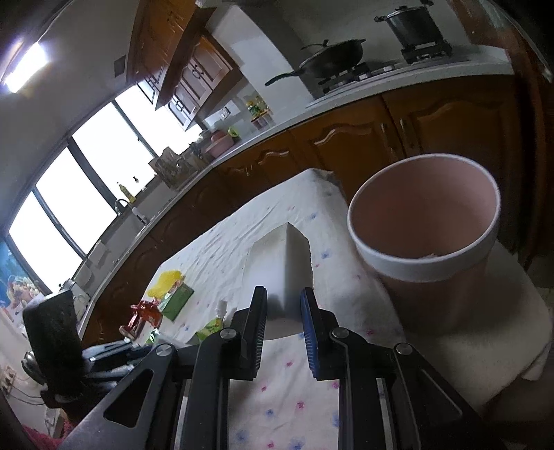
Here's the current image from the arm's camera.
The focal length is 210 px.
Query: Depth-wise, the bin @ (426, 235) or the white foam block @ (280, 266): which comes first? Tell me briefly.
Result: The white foam block, I think.
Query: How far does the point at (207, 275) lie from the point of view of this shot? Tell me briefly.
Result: It's roughly 0.431 m from the lens.
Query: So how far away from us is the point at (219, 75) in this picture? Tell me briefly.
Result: Estimated at 1.069 m.
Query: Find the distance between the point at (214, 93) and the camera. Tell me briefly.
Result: The camera is 1.316 m from the point at (214, 93).
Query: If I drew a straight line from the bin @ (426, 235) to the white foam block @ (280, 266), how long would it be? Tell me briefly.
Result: I get 0.324 m.
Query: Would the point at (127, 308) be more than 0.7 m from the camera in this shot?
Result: yes
